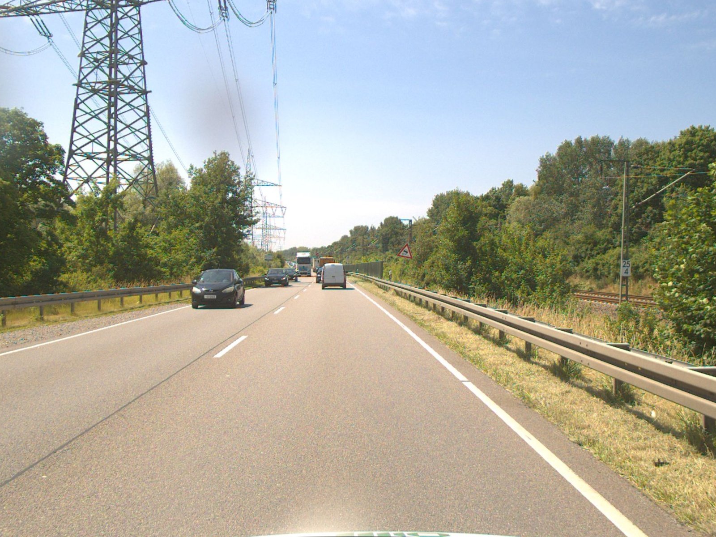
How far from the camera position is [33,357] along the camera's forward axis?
40.3ft

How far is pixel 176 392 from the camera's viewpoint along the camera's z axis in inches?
341

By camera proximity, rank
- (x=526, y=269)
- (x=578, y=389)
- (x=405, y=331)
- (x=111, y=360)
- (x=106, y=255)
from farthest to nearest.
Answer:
(x=106, y=255)
(x=526, y=269)
(x=405, y=331)
(x=111, y=360)
(x=578, y=389)

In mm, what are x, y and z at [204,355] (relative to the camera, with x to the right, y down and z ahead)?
(-2598, 1416, 12244)

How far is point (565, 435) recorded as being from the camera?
6.51m

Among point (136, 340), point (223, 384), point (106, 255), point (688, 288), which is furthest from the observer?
point (106, 255)

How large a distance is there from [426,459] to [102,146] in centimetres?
7996

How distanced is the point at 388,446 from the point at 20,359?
27.7ft

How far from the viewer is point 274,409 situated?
7708 mm

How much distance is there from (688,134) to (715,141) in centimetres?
265

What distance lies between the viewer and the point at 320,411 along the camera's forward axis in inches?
295

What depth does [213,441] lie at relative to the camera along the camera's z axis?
6.27m

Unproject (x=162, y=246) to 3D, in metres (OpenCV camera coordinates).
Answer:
(-13.40, -1.43, 49.45)

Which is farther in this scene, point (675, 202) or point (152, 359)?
point (675, 202)

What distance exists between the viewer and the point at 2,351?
13417 mm

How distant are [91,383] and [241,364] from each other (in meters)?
2.41

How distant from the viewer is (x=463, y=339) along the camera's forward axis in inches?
552

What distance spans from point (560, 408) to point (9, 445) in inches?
208

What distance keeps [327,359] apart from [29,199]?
94.1 feet

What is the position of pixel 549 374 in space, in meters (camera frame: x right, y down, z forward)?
(2.56, 1.35, 9.68)

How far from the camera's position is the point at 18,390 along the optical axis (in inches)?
344

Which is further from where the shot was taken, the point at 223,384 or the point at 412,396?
the point at 223,384

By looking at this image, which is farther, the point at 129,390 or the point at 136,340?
the point at 136,340
